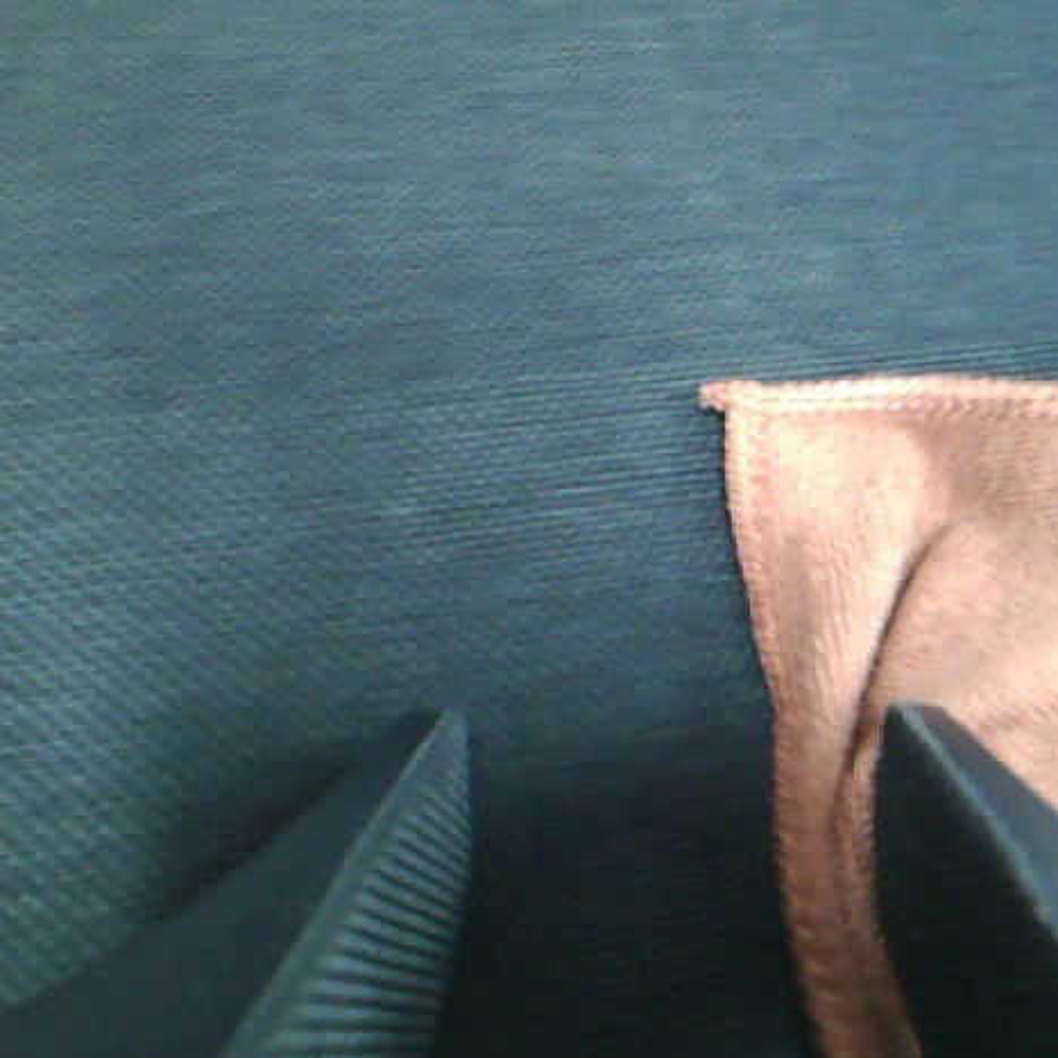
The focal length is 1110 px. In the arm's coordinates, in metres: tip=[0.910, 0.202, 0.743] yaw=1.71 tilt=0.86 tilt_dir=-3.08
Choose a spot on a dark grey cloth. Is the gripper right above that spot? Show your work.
Dark grey cloth: at (345, 304)
Where the gripper would land: (656, 807)
Error right in the image ≈ -0.045 m
Error up in the image ≈ 0.068 m
Image right, in the arm's axes = (cos(yaw), sin(yaw)) = (cos(1.71), sin(1.71)) = (-0.139, 0.990)
Image up, in the arm's axes = (-sin(yaw), cos(yaw)) = (-0.990, -0.139)
Move = error right × image right + error up × image up = -0.045 × (-0.139, 0.990) + 0.068 × (-0.990, -0.139) = (-0.061, -0.054) m
Goal = tip + move = (0.910, 0.202) + (-0.061, -0.054) = (0.849, 0.148) m
Length of the move = √((-0.061)² + (-0.054)²) = 0.081 m
Lined up (within 0.02 m)? 0.081 ≥ 0.02, so no
